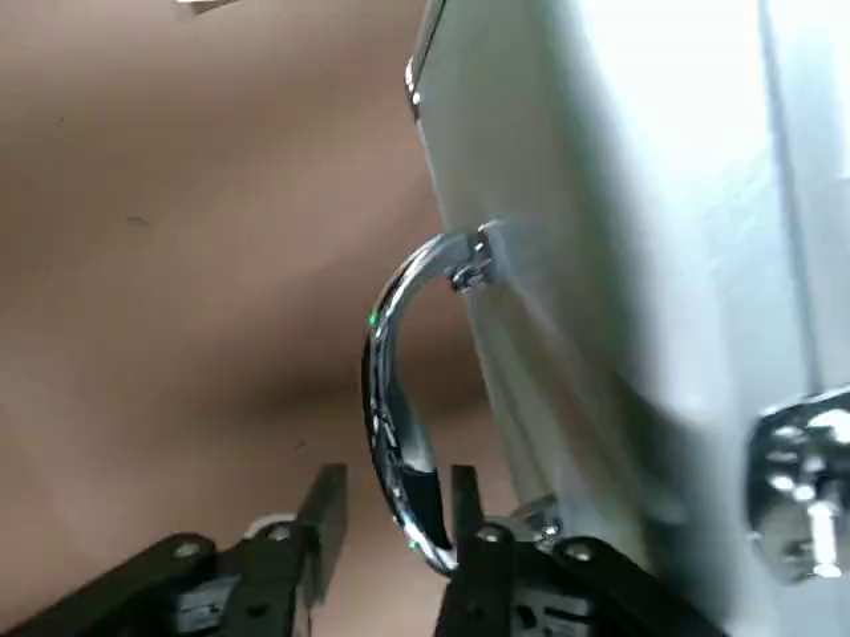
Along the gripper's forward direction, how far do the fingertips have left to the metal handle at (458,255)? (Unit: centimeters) Around 3.3 centimeters forward.
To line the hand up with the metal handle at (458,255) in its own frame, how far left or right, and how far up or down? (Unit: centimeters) The in-plane displacement from the gripper axis to the metal handle at (458,255) amounts to 1.9 centimeters to the right and 7.2 centimeters up.
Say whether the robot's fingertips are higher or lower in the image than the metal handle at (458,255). In the image, the robot's fingertips appear lower than the metal handle at (458,255).
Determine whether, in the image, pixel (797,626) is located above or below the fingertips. Pixel (797,626) appears below the fingertips in the image.
